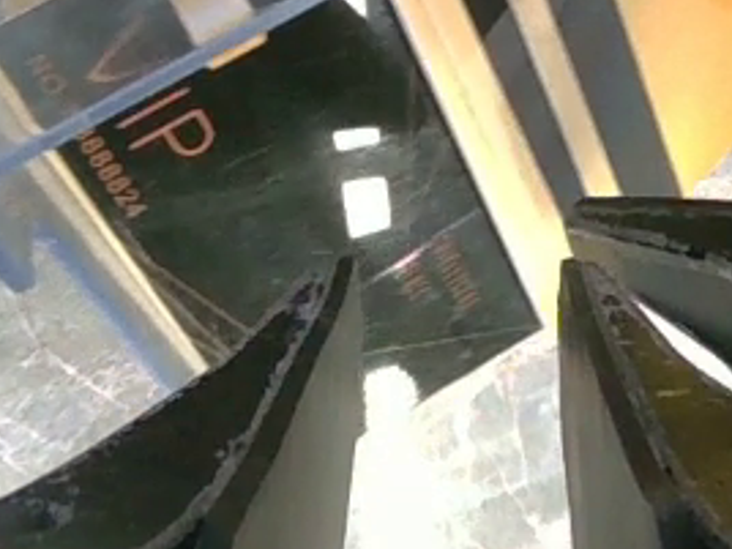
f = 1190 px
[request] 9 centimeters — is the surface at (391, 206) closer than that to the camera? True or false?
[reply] False.
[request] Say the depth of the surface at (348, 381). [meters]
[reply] Its depth is about 0.128 meters.
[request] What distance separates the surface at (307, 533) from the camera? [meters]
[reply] Close to 0.097 meters.
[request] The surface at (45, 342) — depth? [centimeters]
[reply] Roughly 19.5 centimeters.
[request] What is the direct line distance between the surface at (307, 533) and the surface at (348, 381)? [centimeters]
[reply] It comes to 3.3 centimeters.
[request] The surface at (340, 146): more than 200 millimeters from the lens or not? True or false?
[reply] False.
